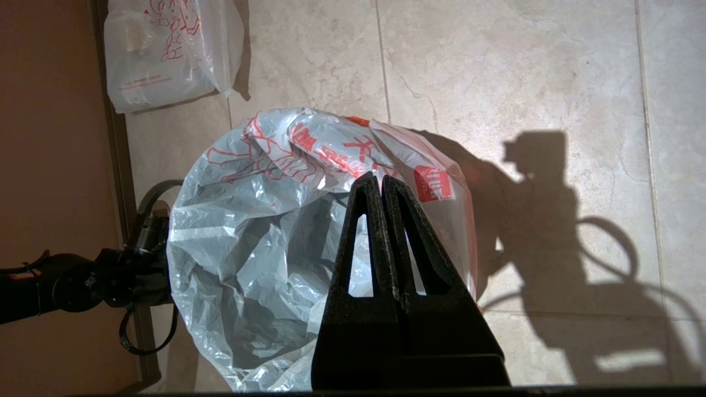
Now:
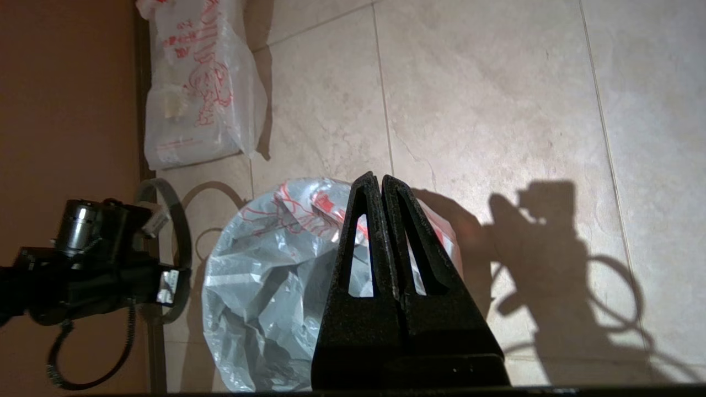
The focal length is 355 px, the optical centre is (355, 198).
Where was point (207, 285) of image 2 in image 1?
[172, 241]
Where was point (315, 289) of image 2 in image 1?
[302, 242]
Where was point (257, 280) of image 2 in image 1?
[231, 234]
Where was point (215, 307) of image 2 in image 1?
[183, 265]
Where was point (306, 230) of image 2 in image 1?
[287, 175]
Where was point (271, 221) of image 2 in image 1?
[243, 164]
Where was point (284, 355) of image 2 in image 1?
[267, 315]
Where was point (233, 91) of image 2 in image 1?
[201, 15]
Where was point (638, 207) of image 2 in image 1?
[673, 147]
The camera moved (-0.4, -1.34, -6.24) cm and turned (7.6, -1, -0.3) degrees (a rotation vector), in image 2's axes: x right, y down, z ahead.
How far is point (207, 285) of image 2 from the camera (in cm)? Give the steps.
In image 1: (172, 241)
Lens distortion: small
With the camera's turn undone = (172, 241) rotated by (-7.6, 1, 0.3) degrees = (175, 288)
Parallax in x = 175 - 207 = -32 px
Pixels from centre = 175 - 355 = -180 px
Depth = (focal length * move right - pixels from centre * move ahead) / parallax = (355 * (-0.4) - (-180) * (-6.24)) / (-32) = (-142 - 1123.2) / (-32) = -1265.2 / (-32) = 39.5 cm
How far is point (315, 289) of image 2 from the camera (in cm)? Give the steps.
In image 1: (302, 242)
Lens distortion: small
With the camera's turn undone = (302, 242) rotated by (-7.6, 1, 0.3) degrees = (307, 290)
Parallax in x = 307 - 315 = -8 px, too small to triangulate
Estimated depth ~ 46.4 cm
